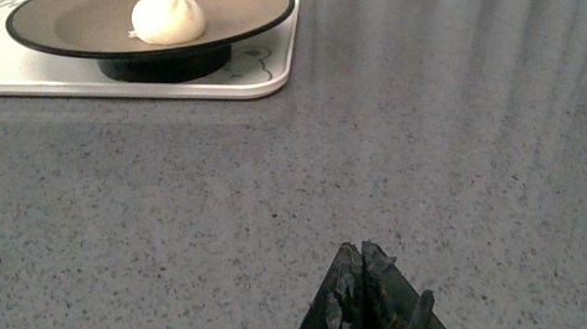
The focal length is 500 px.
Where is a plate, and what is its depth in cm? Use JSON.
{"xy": [78, 20], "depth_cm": 42.7}
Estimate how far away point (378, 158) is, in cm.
31.0
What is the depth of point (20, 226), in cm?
25.3
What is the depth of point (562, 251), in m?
0.241
